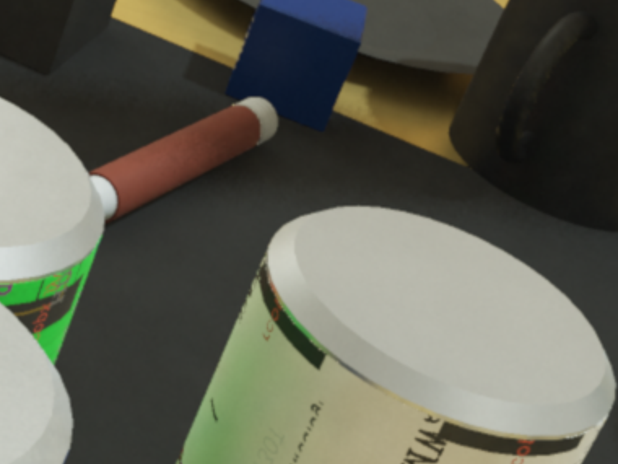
Which object, pixel (496,266) or the mug at (600,78), has more distance to the camera?
=> mug at (600,78)
How far off is the block at (298,51) from pixel (2,277) (millimeters)? Leave out the unit.
=> 377
which one is more distant pixel (88,378) or the block at (298,51)
=> block at (298,51)
Could you check which is nearer to the camera, pixel (31,412) or pixel (508,121)?
=> pixel (31,412)
